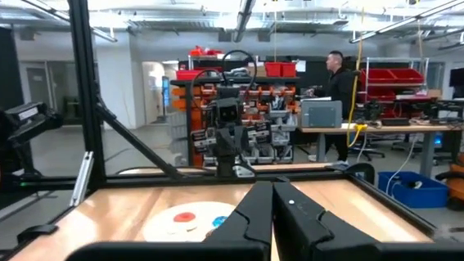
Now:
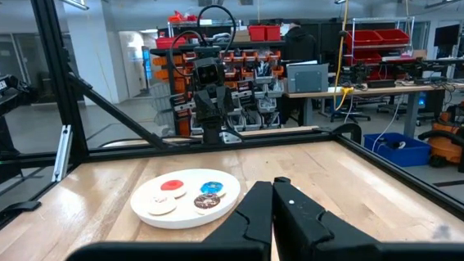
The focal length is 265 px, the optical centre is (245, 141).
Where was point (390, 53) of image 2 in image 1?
[404, 92]
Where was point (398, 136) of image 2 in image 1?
[413, 175]
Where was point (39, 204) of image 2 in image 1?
[56, 228]
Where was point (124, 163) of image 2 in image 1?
[139, 191]
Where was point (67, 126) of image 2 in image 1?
[89, 152]
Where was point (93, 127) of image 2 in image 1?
[109, 150]
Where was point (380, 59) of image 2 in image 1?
[395, 97]
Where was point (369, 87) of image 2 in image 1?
[383, 124]
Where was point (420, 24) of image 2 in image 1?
[434, 64]
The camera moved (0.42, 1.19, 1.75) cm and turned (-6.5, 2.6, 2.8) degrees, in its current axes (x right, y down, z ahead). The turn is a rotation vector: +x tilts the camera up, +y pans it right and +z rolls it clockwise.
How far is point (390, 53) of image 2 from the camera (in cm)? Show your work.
Same point in image 1: (404, 92)
Lens distortion: small
With the camera's turn undone = (404, 92) rotated by (6.5, -2.6, -2.8) degrees = (389, 54)
Disparity in x = 389 - 390 = -1 px, too small to triangulate
Estimated depth ≈ 362.7 cm
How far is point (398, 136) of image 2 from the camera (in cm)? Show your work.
Same point in image 1: (413, 175)
Lens distortion: small
With the camera's turn undone = (413, 175) rotated by (6.5, -2.6, -2.8) degrees = (396, 137)
Disparity in x = 396 - 398 = -2 px, too small to triangulate
Estimated depth ≈ 263.9 cm
